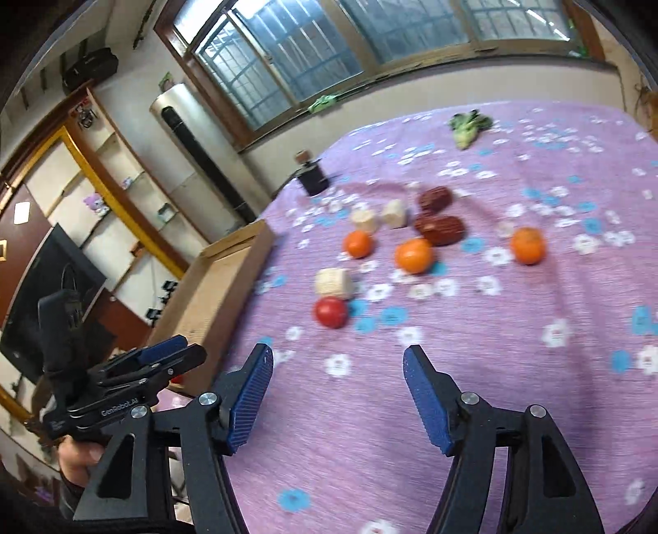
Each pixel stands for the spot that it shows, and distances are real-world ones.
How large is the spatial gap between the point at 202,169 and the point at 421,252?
6.641 ft

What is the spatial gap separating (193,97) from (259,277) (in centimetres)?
205.6

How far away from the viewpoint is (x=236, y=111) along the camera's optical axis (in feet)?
5.688

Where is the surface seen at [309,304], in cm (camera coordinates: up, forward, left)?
(-2.4, 28.3, 2.9)

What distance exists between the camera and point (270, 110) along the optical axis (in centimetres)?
173.5

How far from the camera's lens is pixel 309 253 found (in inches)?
14.03

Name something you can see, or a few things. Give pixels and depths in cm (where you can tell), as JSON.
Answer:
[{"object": "dark television screen", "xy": [53, 263]}, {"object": "tall standing air conditioner", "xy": [185, 136], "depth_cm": 143.4}, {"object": "purple flowered cloth", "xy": [503, 363], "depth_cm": 14.1}]

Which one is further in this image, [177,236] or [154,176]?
[177,236]

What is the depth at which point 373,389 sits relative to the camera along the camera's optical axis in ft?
0.592

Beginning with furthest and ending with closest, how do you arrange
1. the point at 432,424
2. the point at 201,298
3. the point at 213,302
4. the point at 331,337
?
the point at 201,298 > the point at 213,302 > the point at 331,337 > the point at 432,424

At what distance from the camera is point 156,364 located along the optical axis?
0.154 m

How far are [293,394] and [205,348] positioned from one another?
0.129m

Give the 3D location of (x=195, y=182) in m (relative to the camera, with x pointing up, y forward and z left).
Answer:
(0.885, 1.867, 1.240)

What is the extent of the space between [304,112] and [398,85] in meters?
0.674

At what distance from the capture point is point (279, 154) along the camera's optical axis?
1.791 metres

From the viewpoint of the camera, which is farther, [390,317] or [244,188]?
[244,188]

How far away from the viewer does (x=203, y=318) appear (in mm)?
366

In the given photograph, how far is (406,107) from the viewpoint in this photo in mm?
1084
